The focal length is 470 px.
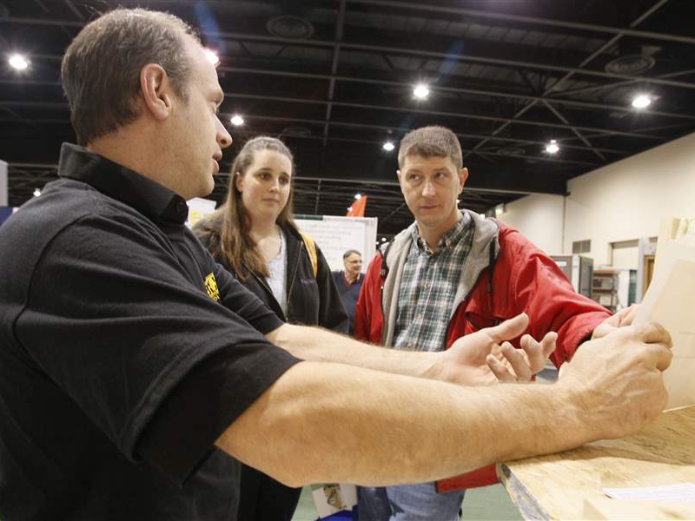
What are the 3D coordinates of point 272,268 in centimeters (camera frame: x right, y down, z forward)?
(-37, 4, 234)

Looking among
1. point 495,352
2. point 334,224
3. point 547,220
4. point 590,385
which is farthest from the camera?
point 547,220

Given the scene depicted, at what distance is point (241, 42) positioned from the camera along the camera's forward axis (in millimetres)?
7413

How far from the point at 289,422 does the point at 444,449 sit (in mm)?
222

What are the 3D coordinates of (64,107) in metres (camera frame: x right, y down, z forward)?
(-5.36, -2.91, 9.07)

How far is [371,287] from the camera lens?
2.32 metres

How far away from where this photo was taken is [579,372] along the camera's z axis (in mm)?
778

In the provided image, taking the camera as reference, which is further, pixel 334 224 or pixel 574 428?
pixel 334 224

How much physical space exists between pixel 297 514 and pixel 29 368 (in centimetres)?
280

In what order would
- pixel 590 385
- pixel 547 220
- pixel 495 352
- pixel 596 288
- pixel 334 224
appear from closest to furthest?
pixel 590 385 < pixel 495 352 < pixel 334 224 < pixel 596 288 < pixel 547 220

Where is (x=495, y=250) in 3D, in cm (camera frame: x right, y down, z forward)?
(61, -4, 192)

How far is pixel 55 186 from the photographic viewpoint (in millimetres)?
853

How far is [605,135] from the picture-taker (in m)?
9.75

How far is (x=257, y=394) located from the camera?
2.01 ft

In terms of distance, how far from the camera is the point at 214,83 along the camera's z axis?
1.13 metres

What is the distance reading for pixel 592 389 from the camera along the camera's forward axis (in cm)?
75

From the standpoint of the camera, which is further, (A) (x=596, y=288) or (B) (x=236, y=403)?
(A) (x=596, y=288)

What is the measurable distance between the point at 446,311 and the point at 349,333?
780 mm

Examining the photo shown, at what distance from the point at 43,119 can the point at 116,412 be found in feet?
37.2

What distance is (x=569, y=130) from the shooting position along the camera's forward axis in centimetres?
950

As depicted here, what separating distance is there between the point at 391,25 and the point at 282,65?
202 centimetres

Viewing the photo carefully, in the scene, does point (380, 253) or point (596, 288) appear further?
point (596, 288)

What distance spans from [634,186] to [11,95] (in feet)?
40.3
